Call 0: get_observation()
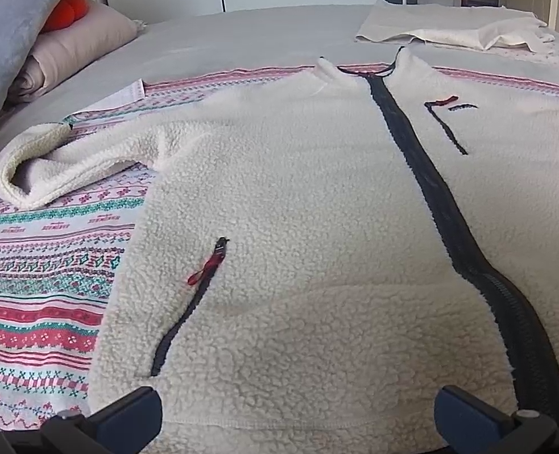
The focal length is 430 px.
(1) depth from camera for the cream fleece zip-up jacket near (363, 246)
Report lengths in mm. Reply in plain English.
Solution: The camera is separated from the cream fleece zip-up jacket near (363, 246) by 323 millimetres.
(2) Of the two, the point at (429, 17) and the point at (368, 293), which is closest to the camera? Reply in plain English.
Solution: When the point at (429, 17) and the point at (368, 293) are compared by distance to the camera, the closer is the point at (368, 293).
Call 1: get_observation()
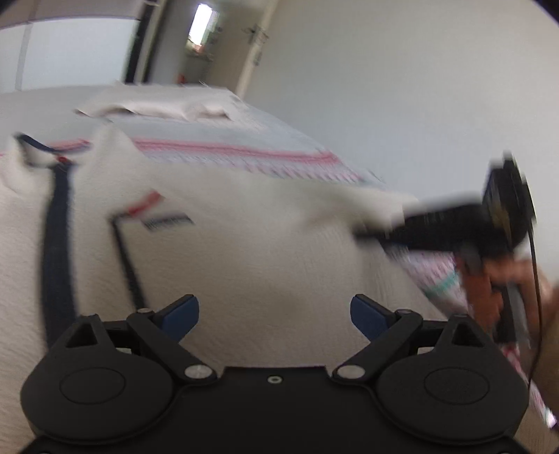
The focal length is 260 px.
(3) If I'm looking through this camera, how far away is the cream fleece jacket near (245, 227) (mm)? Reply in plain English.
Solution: The camera sees the cream fleece jacket near (245, 227) at a depth of 274 millimetres.
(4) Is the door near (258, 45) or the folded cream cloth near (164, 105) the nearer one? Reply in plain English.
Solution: Depth-wise, of the door near (258, 45) and the folded cream cloth near (164, 105), the nearer is the folded cream cloth.
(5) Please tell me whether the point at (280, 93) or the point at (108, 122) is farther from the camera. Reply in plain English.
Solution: Of the point at (280, 93) and the point at (108, 122), the camera is farther from the point at (280, 93).
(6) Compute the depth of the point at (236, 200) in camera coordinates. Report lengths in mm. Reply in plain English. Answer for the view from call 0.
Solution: The picture puts the point at (236, 200) at a depth of 392 millimetres.
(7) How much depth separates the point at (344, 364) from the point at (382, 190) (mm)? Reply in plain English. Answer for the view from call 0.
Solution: Along the optical axis, the point at (382, 190) lies beyond the point at (344, 364) by 168 millimetres.
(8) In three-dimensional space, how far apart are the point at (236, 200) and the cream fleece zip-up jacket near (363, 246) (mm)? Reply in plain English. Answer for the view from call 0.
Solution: Measured point to point, the point at (236, 200) and the cream fleece zip-up jacket near (363, 246) are 131 millimetres apart.
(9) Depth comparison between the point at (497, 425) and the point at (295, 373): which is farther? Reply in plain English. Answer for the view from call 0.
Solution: Of the point at (497, 425) and the point at (295, 373), the more distant from the viewpoint is the point at (295, 373).
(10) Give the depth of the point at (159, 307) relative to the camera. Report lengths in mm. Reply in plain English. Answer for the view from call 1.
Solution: The point at (159, 307) lies at roughly 169 millimetres from the camera.
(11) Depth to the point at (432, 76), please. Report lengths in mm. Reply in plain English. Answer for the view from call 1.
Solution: Looking through the camera, the point at (432, 76) is about 868 millimetres away.
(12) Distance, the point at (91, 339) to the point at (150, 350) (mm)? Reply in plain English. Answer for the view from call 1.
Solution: The 3D distance between the point at (91, 339) and the point at (150, 350) comes to 31 millimetres.
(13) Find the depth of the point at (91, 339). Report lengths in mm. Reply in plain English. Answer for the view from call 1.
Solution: The z-distance from the camera to the point at (91, 339) is 75 millimetres.
